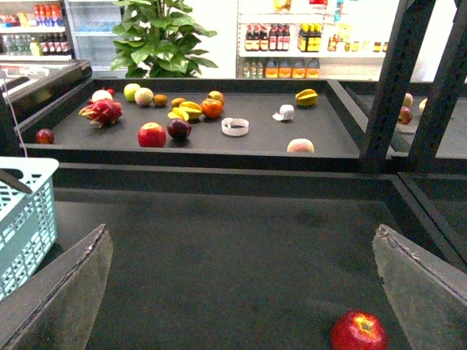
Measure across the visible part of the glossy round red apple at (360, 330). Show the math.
True size: about 7.3 cm
Endpoints: (331, 330), (384, 330)
Size in the image = 384 - 331 = 53 px
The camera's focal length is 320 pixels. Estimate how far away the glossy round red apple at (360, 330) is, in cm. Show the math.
Distance from the camera = focal length * true size / size in the image = 320 * 7.3 / 53 = 44.1 cm
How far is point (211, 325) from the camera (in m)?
0.533
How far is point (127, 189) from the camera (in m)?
0.848
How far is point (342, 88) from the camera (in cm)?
132.7
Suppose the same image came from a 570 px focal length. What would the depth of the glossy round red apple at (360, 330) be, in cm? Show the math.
Distance from the camera = focal length * true size / size in the image = 570 * 7.3 / 53 = 78.5 cm
